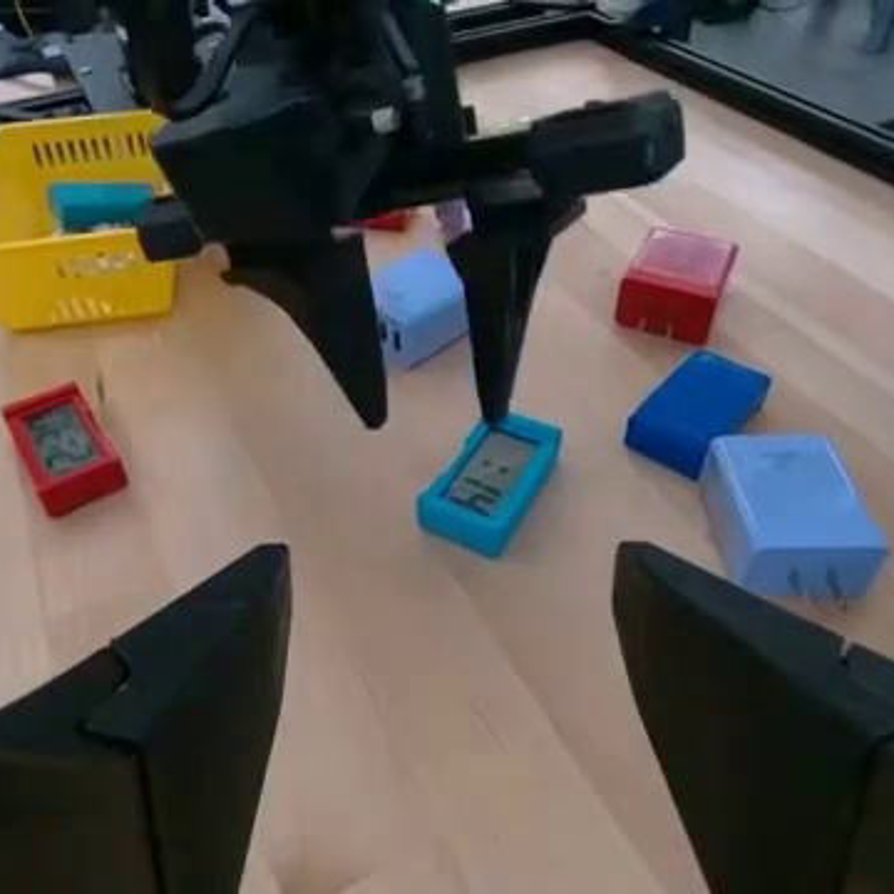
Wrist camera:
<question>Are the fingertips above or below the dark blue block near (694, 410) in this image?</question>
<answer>below</answer>
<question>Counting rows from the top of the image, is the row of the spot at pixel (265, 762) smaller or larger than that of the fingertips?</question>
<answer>larger</answer>
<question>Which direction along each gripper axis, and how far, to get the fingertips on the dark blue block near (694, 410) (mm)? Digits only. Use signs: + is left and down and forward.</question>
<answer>[-115, 49, 219]</answer>
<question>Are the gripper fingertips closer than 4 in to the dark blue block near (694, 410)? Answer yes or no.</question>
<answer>no</answer>
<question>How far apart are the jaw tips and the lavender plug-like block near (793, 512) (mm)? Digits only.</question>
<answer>212</answer>
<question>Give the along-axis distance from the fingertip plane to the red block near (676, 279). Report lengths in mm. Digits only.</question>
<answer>288</answer>
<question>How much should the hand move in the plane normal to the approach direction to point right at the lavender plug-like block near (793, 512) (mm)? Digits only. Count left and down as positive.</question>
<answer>[-129, 64]</answer>
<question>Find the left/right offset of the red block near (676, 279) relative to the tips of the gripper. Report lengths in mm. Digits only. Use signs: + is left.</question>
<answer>-126</answer>
